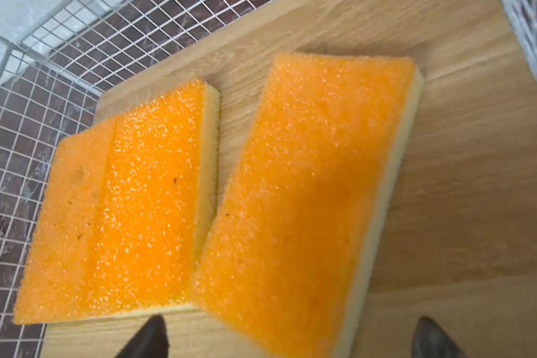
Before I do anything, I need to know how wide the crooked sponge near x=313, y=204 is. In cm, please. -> To fit around the crooked sponge near x=313, y=204, the fingers should spread 7.1 cm.
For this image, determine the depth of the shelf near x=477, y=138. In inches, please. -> The z-distance from the camera to the shelf near x=477, y=138 is 5.4 in.
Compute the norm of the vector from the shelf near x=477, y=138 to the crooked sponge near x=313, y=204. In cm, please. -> The estimated distance from the crooked sponge near x=313, y=204 to the shelf near x=477, y=138 is 6.7 cm.
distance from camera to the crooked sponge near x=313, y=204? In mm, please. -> In this image, the depth of the crooked sponge near x=313, y=204 is roughly 142 mm.
